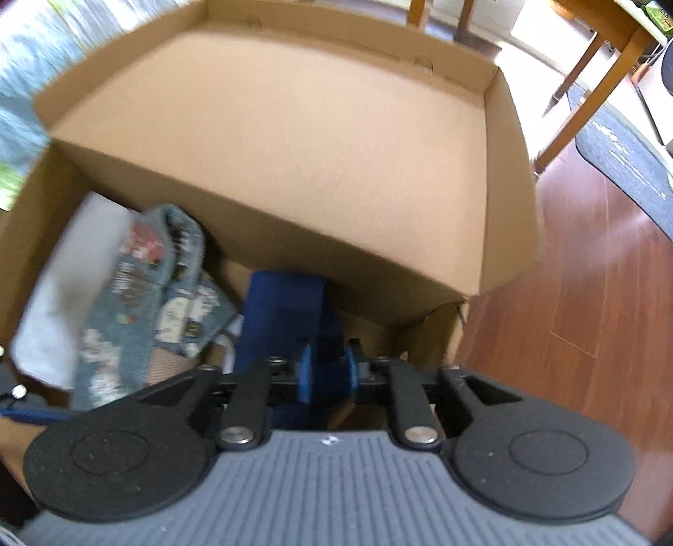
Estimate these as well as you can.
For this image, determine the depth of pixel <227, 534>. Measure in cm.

3.3 cm.

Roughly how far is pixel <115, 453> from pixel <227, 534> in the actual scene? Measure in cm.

3.0 cm.

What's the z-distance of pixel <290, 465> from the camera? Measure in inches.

2.0 in.

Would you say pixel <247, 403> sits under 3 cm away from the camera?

No.

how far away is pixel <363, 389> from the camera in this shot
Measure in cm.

9.0 cm.

